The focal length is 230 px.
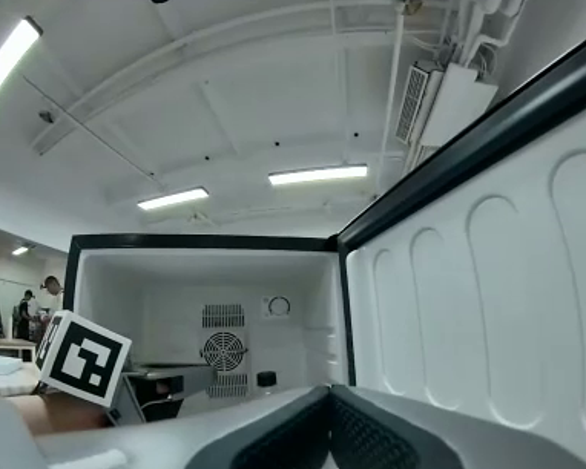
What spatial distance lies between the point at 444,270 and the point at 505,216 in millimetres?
62

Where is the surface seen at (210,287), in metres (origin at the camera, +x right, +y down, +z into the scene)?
(-0.180, 0.111, 0.490)

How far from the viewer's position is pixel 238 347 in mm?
453

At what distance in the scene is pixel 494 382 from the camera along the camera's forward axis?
94mm

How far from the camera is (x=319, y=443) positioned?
7.8cm

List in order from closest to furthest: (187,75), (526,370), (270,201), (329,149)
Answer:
(526,370)
(187,75)
(329,149)
(270,201)

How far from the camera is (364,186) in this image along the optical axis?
3788 mm

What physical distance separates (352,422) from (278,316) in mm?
439

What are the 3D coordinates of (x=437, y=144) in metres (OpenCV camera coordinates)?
(1.601, -1.079, 2.293)

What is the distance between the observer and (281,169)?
140.85 inches

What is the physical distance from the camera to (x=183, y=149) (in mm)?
3164

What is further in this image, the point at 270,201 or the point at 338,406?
the point at 270,201

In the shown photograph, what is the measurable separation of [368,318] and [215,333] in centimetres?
35.7

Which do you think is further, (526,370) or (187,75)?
(187,75)

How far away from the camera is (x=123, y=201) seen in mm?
3988

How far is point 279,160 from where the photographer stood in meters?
3.41

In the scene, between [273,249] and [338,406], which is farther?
[273,249]

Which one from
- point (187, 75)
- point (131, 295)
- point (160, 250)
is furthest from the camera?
point (187, 75)

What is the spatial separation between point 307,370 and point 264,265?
27.1cm

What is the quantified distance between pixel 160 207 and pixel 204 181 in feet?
3.88

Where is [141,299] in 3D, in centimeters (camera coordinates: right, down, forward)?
(-31.3, 12.3, 43.1)

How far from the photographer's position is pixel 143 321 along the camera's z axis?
0.43m

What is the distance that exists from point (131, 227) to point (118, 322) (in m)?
5.03
